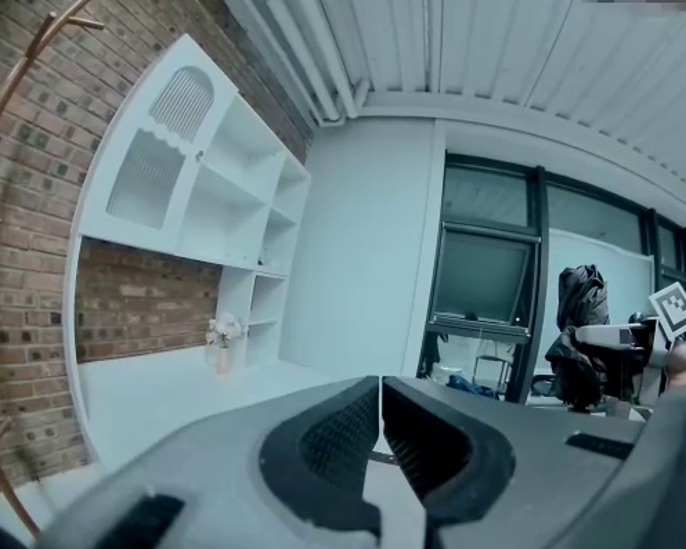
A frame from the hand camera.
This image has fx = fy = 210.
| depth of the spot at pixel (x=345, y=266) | 1.41 metres |
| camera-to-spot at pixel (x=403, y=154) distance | 1.39 metres |
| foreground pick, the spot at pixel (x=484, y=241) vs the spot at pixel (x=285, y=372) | The spot at pixel (x=285, y=372) |
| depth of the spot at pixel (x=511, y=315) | 1.41 metres |
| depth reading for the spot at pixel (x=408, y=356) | 1.21 metres |
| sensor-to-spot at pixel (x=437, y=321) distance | 1.44 metres |
